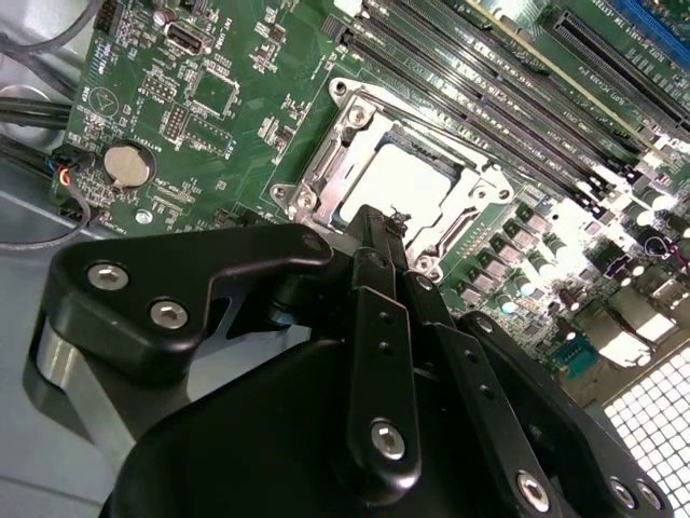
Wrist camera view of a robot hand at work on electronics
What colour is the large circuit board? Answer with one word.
Green
Estimate the depth separation of the surface at (495, 270) relative to the surface at (608, 44). In meters, please. Just the number.
0.056
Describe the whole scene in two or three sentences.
A black robotic gripper with several jointed fingers reaches over a green computer motherboard. The board has a processor in a metal socket frame, a row of long memory slots, a round coin battery and many small components. Grey metal and some dark cables are at the left, and a white grid pattern shows at the lower right.
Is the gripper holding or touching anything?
Nothing clearly held; fingertips are by the processor socket
How far does the point at (469, 220) lie from the point of view of this shot in meters? Just the number.
0.211
The surface at (298, 25): more than 0.07 meters from the lens or not? (yes/no)
Yes
